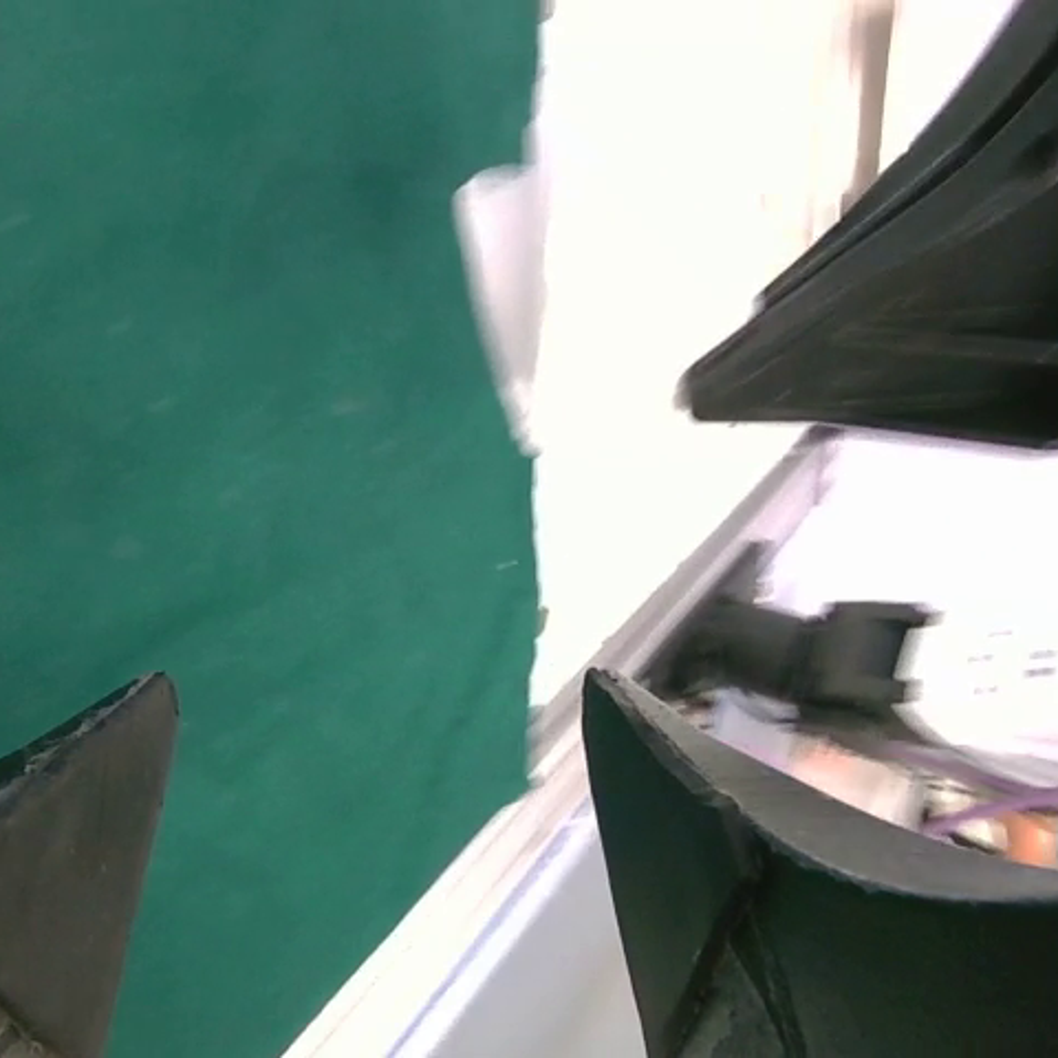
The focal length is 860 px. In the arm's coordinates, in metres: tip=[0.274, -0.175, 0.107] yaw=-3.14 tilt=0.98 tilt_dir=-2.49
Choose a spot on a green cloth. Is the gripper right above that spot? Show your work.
Green cloth: at (91, 402)
Where the gripper would land: (83, 557)
Gap right in the image ~ 0.006 m
Gap up in the image ~ 0.037 m
Image right, in the arm's axes = (cos(yaw), sin(yaw)) = (cos(-3.14), sin(-3.14)) = (-1.000, -0.002)
Image up, in the arm's axes = (-sin(yaw), cos(yaw)) = (0.002, -1.000)
Move = gap right * image right + gap up * image up = 0.006 * (-1.000, -0.002) + 0.037 * (0.002, -1.000) = (-0.006, -0.037) m
Goal = tip + move = (0.274, -0.175) + (-0.006, -0.037) = (0.268, -0.212) m
Distance to move = sqrt((-0.006)**2 + (-0.037)**2) = 0.037 m
Lined up (within 0.02 m)? 0.037 >= 0.02, so no
